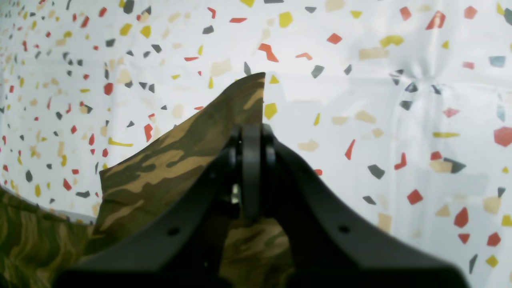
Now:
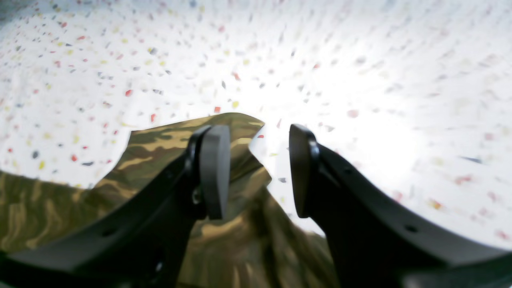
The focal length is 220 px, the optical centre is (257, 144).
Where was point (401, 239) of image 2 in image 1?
on the gripper
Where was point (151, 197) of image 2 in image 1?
on the gripper
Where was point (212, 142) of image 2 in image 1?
moved
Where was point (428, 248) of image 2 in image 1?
on the gripper
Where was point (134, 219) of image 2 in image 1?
on the gripper
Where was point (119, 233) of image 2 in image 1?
on the gripper
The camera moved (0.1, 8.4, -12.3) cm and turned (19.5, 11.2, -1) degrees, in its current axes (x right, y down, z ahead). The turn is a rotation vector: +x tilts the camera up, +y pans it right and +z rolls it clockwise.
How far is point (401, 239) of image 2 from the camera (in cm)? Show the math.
Match in image 1: it moves with the camera, so can't triangulate
Depth ≈ 5.1 cm
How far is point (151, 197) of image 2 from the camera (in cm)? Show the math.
Match in image 1: it moves with the camera, so can't triangulate
Depth ≈ 6.9 cm
